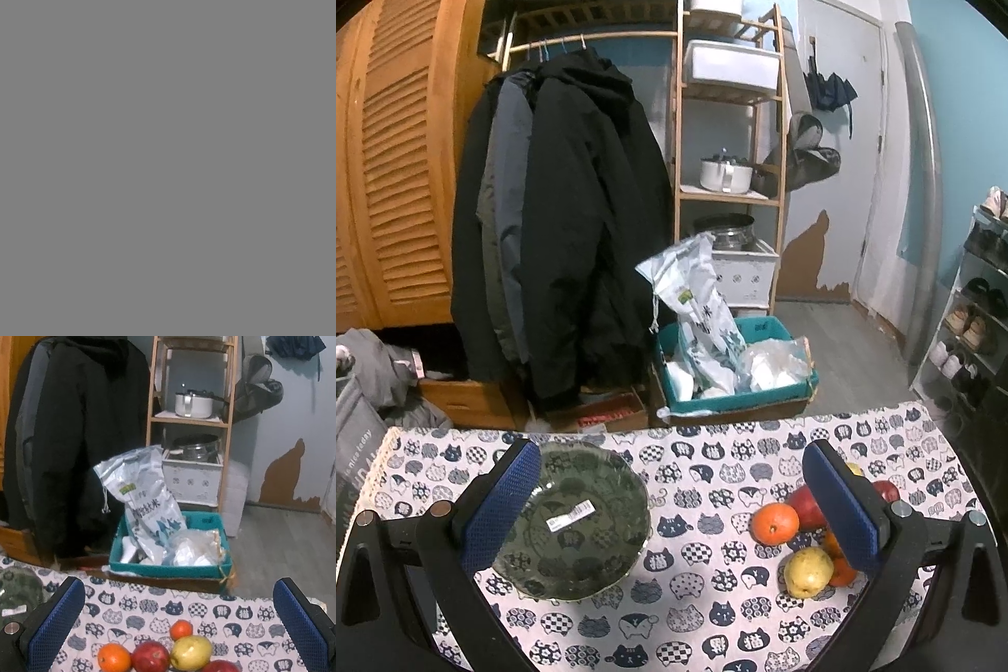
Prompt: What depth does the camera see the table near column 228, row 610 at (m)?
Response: 0.449m

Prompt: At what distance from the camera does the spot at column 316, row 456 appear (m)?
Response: 1.463m

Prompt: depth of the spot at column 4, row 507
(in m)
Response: 1.027m

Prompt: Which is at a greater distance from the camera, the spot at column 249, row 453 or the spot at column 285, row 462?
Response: The spot at column 285, row 462

